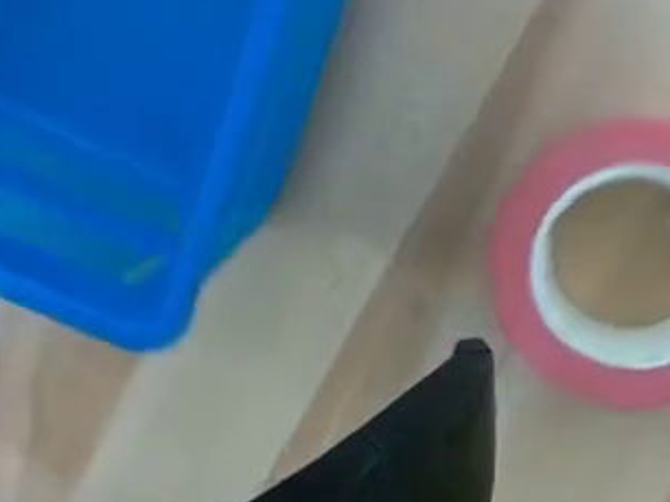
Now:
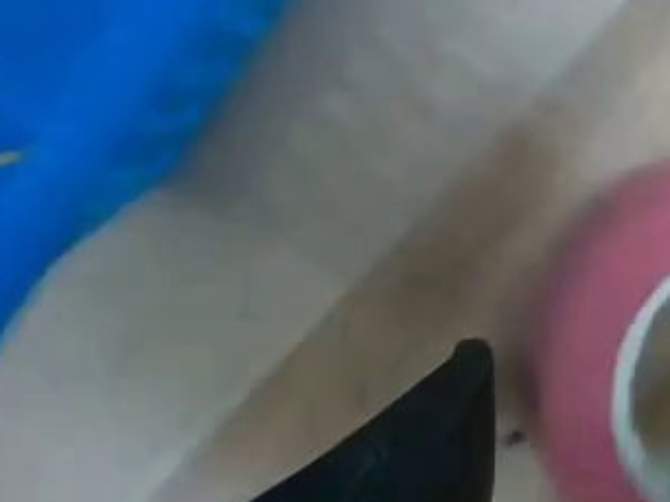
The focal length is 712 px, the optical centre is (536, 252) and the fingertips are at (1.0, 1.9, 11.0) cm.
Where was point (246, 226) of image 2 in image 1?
[324, 227]
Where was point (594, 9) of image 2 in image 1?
[506, 38]
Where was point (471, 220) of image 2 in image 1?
[456, 201]
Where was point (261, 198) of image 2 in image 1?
[326, 211]
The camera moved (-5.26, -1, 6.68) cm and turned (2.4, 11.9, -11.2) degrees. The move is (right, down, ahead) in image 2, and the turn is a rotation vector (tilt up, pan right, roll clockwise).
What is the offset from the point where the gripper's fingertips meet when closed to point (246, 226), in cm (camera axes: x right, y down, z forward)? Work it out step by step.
In image 1: (324, 227)
Lens distortion: small
With the camera's turn undone = (324, 227) rotated by (-2.4, -11.9, 11.2) degrees = (158, 196)
Shift in x = 158 - 246 = -88 px
Pixels from centre = 158 - 536 = -378 px
Depth = (focal length * move right - pixels from centre * move ahead) / shift = (712 * (-5.26) - (-378) * 6.68) / (-88) = (-3745.12 - (-2525.04)) / (-88) = -1220.08 / (-88) = 13.9 cm
Right of the camera = (x - centre x) * depth / focal length = (246 - 536) * 13.9 / 712 = -5.7 cm
Down from the camera = (y - centre y) * depth / focal length = (226 - 252) * 13.9 / 712 = -0.5 cm
Offset = (right, down, depth) - fingertips = (-5.7, -0.5, 13.9) - (1.0, 1.9, 11.0) = (-6.7, -2.4, 2.9) cm
Between the fingers? no
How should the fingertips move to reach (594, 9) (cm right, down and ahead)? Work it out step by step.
In image 1: (506, 38)
Lens distortion: small
With the camera's turn undone = (506, 38) rotated by (-2.4, -11.9, 11.2) degrees = (397, 49)
Shift in x = 397 - 594 = -197 px
Pixels from centre = 397 - 536 = -139 px
Depth = (focal length * move right - pixels from centre * move ahead) / shift = (712 * (-5.26) - (-139) * 6.68) / (-197) = (-3745.12 - (-928.52)) / (-197) = -2816.6 / (-197) = 14.3 cm
Right of the camera = (x - centre x) * depth / focal length = (594 - 536) * 14.3 / 712 = 1.2 cm
Down from the camera = (y - centre y) * depth / focal length = (9 - 252) * 14.3 / 712 = -4.9 cm
Offset = (right, down, depth) - fingertips = (1.2, -4.9, 14.3) - (1.0, 1.9, 11.0) = (0.2, -6.8, 3.3) cm
Between the fingers? no
